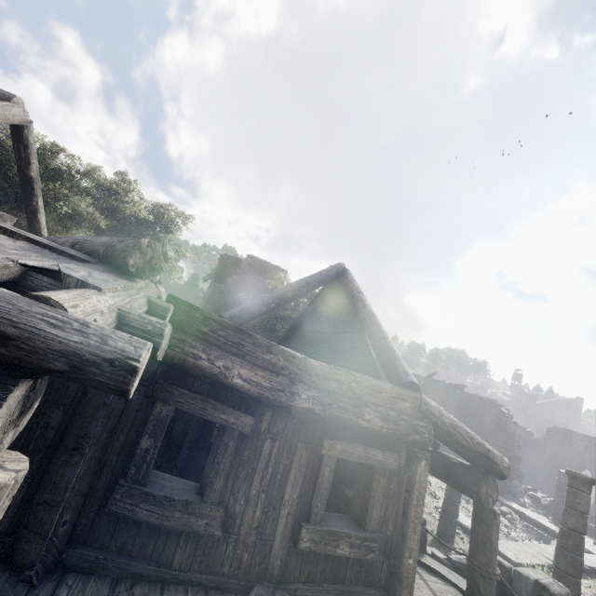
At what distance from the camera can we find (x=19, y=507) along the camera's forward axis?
306 centimetres

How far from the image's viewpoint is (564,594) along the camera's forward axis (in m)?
5.80

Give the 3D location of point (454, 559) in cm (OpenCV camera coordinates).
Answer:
(391, 651, 743)

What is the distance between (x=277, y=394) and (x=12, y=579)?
3041 mm

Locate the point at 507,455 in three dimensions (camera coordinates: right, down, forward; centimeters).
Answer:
(1732, 1302, 2458)

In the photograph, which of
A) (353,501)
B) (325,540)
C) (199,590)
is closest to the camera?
(199,590)

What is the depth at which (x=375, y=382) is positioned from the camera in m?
4.79

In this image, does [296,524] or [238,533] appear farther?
[296,524]

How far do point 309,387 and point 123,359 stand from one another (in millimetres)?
3149

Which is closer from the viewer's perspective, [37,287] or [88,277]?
[37,287]

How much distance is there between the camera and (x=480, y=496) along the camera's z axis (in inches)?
215

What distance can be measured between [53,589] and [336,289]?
8.34 m

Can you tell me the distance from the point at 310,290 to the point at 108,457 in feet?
19.0

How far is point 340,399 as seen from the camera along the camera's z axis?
14.6 ft

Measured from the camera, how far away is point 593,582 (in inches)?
450

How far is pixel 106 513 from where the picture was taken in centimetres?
338

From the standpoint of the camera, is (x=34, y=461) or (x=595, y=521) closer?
(x=34, y=461)

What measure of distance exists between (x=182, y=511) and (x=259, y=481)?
3.17 feet

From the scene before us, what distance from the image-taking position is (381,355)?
577 cm

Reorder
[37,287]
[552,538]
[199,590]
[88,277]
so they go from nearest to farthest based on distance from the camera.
[37,287], [88,277], [199,590], [552,538]

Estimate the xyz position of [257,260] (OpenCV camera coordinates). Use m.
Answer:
(-3.82, -3.55, 28.08)

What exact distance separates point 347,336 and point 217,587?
523cm

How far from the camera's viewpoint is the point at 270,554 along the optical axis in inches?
153
